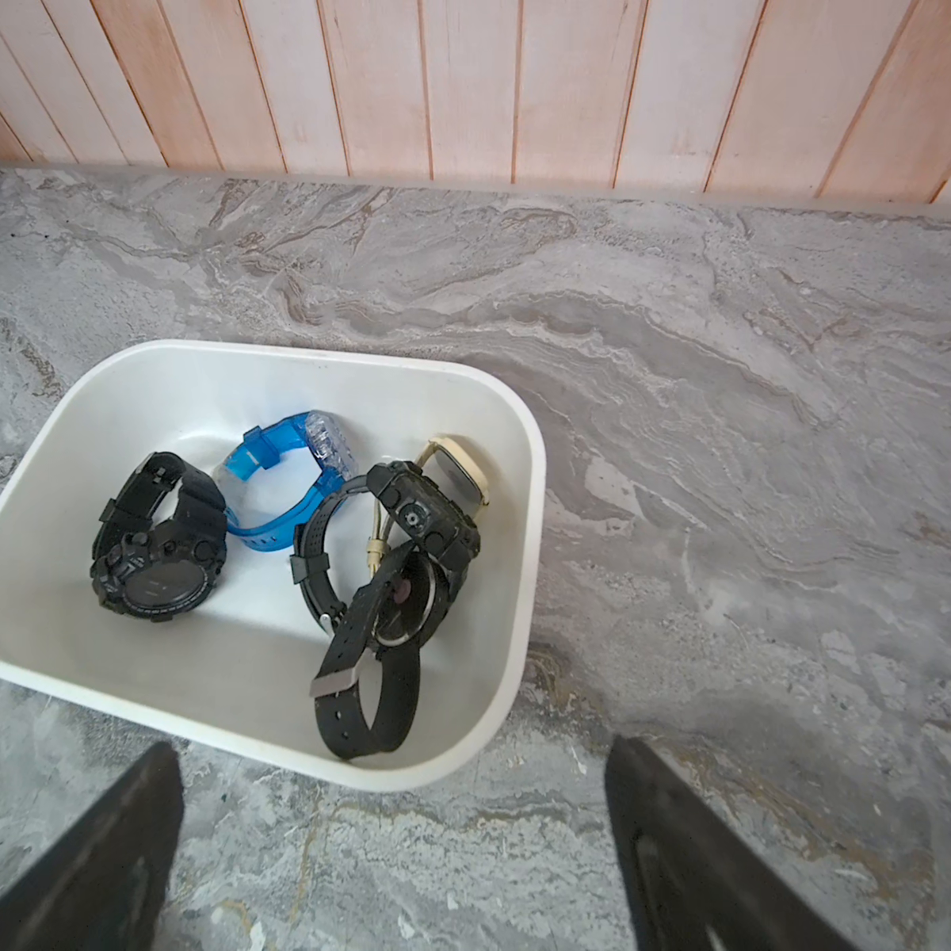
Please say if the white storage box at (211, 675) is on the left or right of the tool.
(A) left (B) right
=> A
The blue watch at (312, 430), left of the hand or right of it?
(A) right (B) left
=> B
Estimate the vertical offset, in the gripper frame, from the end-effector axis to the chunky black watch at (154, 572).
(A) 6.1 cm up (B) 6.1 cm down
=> B
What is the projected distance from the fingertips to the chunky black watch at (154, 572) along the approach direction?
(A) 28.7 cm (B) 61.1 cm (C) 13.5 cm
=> C
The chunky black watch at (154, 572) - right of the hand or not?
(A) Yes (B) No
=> B
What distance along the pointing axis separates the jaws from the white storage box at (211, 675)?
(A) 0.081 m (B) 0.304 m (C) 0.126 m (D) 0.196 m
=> C
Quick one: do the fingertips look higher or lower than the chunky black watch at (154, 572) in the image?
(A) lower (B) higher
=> A
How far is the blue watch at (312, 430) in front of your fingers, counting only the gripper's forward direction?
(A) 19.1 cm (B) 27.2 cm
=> A
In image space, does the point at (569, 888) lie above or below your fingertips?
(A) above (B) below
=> B
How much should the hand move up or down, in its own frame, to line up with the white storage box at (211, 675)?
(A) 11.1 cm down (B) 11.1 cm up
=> A
